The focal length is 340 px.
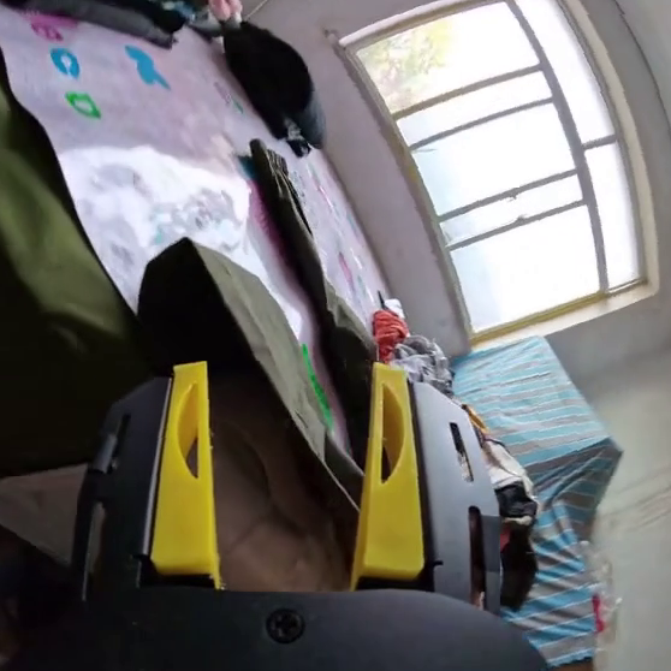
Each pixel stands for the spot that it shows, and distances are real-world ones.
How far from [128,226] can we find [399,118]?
8.518 ft

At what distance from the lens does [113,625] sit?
0.034 m

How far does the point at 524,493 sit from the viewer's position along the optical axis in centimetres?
120.6

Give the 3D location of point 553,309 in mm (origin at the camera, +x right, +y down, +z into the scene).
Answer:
(1939, -261, 2726)

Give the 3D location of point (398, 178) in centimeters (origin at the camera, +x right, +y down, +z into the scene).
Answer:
(46.7, -109.2, 226.5)

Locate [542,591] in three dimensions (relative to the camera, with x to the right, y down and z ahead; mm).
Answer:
(987, 1070, 1099)

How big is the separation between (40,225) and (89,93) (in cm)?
20.2

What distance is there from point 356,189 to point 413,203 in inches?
16.07

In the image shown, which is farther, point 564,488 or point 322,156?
point 322,156

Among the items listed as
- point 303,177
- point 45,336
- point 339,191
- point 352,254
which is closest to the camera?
point 45,336

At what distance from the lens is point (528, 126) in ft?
7.062

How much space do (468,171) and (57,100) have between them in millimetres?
2735

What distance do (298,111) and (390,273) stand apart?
1746 millimetres

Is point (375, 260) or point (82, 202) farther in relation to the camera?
point (375, 260)

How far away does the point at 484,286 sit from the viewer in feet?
9.154

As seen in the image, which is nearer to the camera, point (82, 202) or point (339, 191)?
point (82, 202)

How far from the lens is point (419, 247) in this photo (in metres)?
2.461

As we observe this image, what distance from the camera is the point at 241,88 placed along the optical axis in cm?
84.2

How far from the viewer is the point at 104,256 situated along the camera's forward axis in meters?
0.220

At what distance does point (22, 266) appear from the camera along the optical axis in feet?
0.514

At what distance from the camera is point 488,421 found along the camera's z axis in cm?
197.4

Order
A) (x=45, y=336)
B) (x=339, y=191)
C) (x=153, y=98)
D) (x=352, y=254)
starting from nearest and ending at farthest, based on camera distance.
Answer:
1. (x=45, y=336)
2. (x=153, y=98)
3. (x=352, y=254)
4. (x=339, y=191)

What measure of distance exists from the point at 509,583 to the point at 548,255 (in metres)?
2.463
